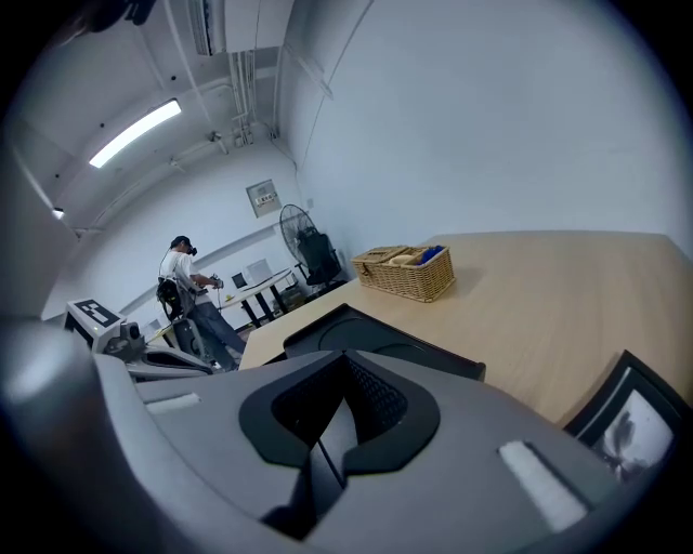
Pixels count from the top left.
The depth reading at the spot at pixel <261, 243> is 8.0ft.
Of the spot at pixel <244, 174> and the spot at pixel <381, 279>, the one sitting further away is the spot at pixel <244, 174>.
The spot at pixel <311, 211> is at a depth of 8.5ft.
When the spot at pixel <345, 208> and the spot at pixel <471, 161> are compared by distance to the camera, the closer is the spot at pixel <471, 161>.
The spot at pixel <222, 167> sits 6.6ft from the camera.
